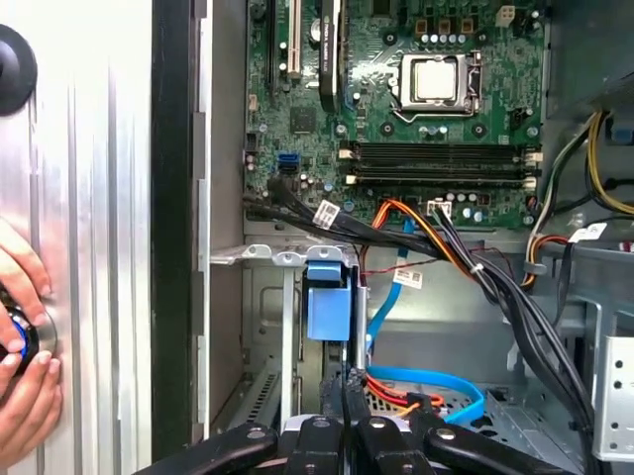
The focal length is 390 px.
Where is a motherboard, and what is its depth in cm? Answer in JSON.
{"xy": [406, 101], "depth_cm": 32.1}
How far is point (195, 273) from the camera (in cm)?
18.9
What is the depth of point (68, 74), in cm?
36.3
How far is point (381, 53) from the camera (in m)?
0.33
